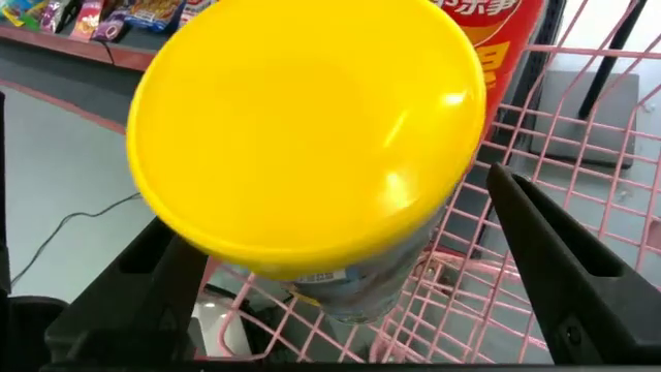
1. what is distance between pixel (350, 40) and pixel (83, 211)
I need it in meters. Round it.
Roughly 1.57 metres in a straight line.
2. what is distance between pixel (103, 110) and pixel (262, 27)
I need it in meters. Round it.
Roughly 1.61 metres in a straight line.
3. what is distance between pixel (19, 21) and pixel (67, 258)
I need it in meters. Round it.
Roughly 0.80 metres in a straight line.
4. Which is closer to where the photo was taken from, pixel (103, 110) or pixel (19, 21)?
Pixel (19, 21) is nearer the lens.
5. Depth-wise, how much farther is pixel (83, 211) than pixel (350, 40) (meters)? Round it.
About 1.24 metres further away.
